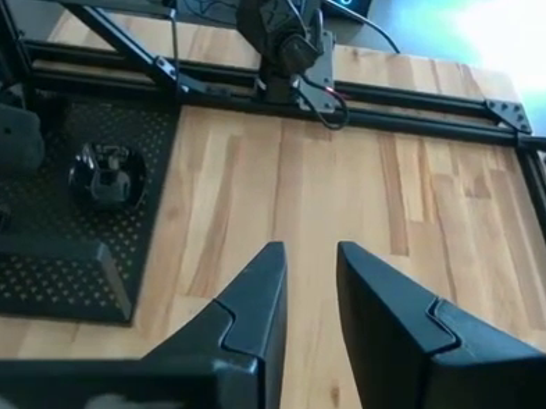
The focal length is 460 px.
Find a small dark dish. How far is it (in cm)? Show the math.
Pixel: (109, 175)
Endpoints: (70, 173), (146, 181)
Size in the image = √((146 − 70)² + (181 − 173)²) = 76 px
Real size ≈ 8.4 cm
Distance = focal length × real size ÷ size in the image = 460 × 8.4 ÷ 76 = 50.8 cm
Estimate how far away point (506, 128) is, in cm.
66.7
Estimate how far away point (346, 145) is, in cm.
63.7
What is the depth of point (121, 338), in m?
0.448
